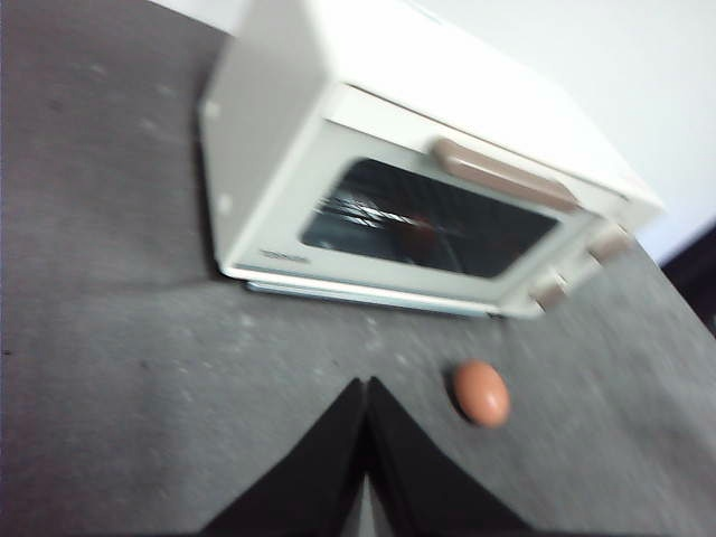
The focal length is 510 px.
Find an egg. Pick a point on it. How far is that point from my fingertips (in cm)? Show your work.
Where the fingertips would meet: at (370, 390), depth ≈ 12.3 cm
Egg: at (482, 392), depth ≈ 44.6 cm
Ahead = object depth - fingertip depth = 44.6 - 12.3 = 32.3 cm
Right of the fingertips ≈ 10.1 cm
Down from the fingertips ≈ 7.8 cm
Total distance = sqrt(ahead^2 + right^2 + down^2) = sqrt(32.3^2 + 10.1^2 + 7.8^2) = 34.7 cm
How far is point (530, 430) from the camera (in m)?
0.492
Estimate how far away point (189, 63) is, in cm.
60.1
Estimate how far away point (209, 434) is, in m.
0.321
